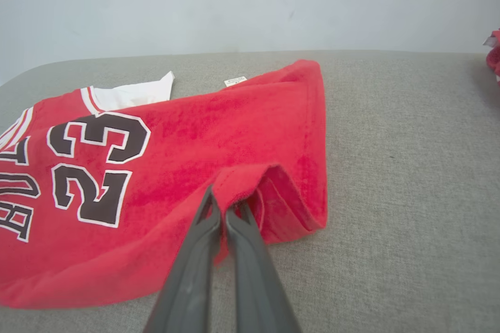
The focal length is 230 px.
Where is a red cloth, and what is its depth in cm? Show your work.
Location: (65, 211)
Edge pixels: (118, 110), (143, 295)
Apparent size = sqrt((143 - 118)^2 + (295 - 110)^2) = 187 px
Physical size: about 13.5 cm
Distance from the camera = focal length * physical size / apparent size = 230 * 13.5 / 187 = 16.6 cm
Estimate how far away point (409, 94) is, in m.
0.201
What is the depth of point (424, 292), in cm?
11.2
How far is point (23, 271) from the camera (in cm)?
15.1
